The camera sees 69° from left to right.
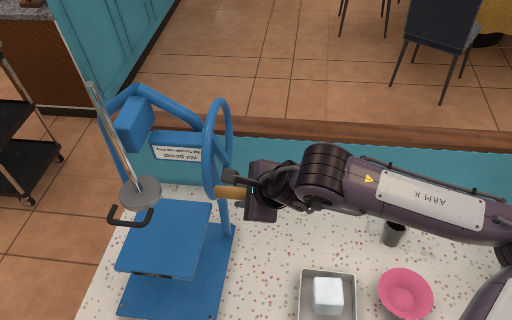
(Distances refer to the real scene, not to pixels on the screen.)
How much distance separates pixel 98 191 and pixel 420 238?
1.996m

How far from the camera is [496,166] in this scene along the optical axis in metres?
1.039

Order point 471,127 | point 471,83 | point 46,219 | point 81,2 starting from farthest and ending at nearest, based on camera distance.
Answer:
point 471,83
point 471,127
point 81,2
point 46,219

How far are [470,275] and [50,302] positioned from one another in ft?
6.382

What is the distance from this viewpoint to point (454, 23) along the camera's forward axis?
7.695 feet

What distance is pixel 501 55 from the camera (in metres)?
3.187

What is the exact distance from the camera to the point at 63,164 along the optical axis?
259.3 centimetres

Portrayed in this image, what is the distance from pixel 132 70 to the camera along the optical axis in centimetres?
319.7

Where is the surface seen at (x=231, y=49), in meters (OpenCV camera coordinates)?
(-0.230, -1.036, 3.473)

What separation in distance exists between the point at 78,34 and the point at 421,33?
2.299 m

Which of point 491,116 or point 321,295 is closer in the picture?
point 321,295

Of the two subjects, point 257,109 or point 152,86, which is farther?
point 152,86

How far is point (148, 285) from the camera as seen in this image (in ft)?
3.487

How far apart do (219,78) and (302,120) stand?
7.227 ft

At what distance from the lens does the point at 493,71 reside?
9.985 ft

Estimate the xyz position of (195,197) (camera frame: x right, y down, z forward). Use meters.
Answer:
(-0.209, 0.130, 1.282)

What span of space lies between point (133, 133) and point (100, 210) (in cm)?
180.7

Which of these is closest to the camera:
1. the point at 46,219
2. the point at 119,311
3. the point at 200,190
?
the point at 119,311

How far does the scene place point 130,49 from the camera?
3.151 metres

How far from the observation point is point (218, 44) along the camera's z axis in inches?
139.51

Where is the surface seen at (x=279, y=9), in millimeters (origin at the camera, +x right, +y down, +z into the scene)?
(251, -1606, 3950)

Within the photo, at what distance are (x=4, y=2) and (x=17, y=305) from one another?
74.76 inches

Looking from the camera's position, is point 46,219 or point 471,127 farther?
point 471,127
